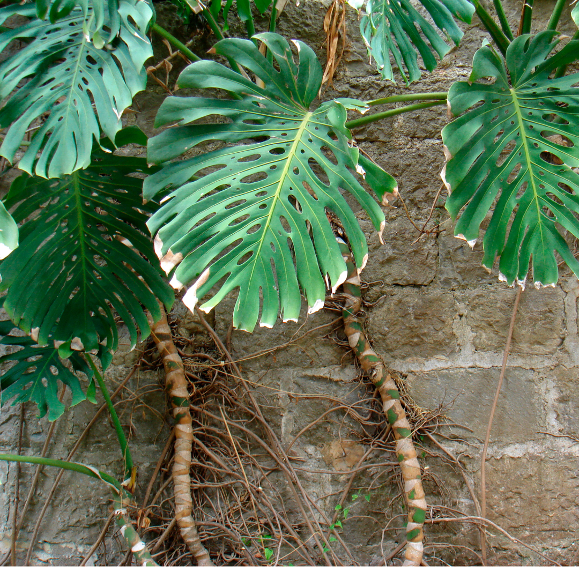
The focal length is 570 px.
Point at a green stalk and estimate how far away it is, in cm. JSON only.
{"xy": [114, 420], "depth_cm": 128.2}
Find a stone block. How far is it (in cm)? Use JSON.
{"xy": [479, 398], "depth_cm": 149.1}
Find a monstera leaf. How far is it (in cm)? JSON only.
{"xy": [259, 186], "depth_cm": 113.4}
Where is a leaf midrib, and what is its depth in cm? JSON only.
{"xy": [529, 169], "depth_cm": 116.1}
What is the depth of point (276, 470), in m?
1.48
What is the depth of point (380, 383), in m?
1.46
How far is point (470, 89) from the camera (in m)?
1.11
